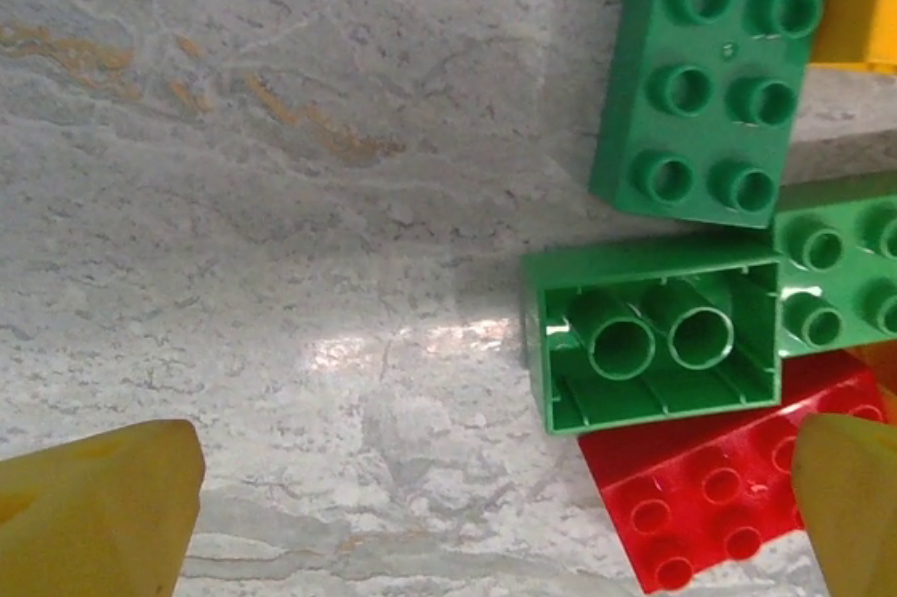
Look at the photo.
What is the depth gap between the gripper fingertips and the upturned green brick located at (662, 335), along the approach direction only? (in m) Roughly is fine.

Along the gripper's pointing direction, the upturned green brick located at (662, 335) lies ahead of the fingertips by 0.03 m.

In order to align with the red brick located at (710, 495), should the arm translate left or right?

With respect to the fingers, the red brick located at (710, 495) is located on the right.

Do the fingers need to come up or go down in the wrist cam's view to aim at the red brick located at (710, 495)?

In my own camera frame, to point at the red brick located at (710, 495) I have to go down.

What lateral offset separates the upturned green brick located at (662, 335) from the gripper's fingertips? (in m) Roughly is fine.

I need to move sideways to line up with the upturned green brick located at (662, 335), and the move is 0.03 m right.

